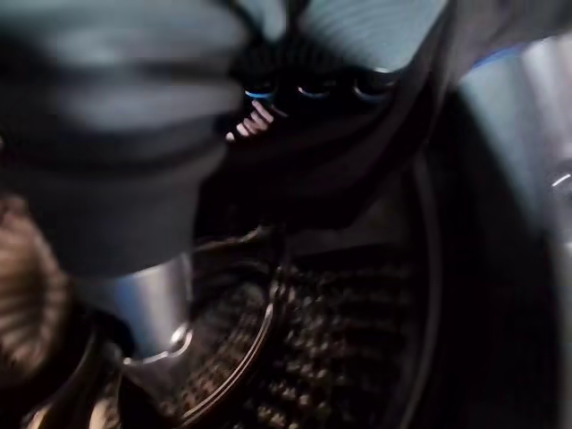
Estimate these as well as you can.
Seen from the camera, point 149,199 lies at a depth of 64 mm.
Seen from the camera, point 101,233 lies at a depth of 64 mm.
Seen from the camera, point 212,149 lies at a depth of 66 mm.
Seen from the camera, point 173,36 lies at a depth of 47 mm.
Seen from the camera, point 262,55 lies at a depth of 65 mm.
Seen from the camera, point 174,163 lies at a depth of 61 mm.
